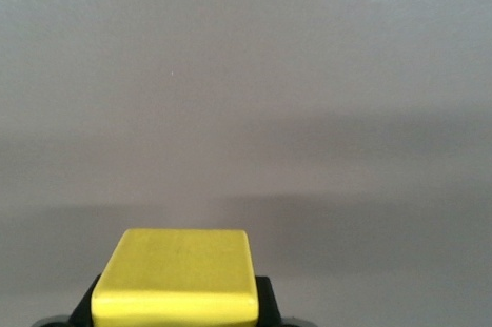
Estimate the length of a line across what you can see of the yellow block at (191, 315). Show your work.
Real size: about 5.1 cm
Endpoints: (93, 315), (257, 315)
Size in the image = 257 - 93 = 164 px
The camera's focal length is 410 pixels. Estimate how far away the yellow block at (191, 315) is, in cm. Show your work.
Depth = focal length * real size / size in the image = 410 * 5.1 / 164 = 12.8 cm
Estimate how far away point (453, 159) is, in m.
0.268
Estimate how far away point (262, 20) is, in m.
0.244
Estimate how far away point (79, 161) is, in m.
0.261
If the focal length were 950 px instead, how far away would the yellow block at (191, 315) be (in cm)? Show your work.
Depth = focal length * real size / size in the image = 950 * 5.1 / 164 = 29.5 cm
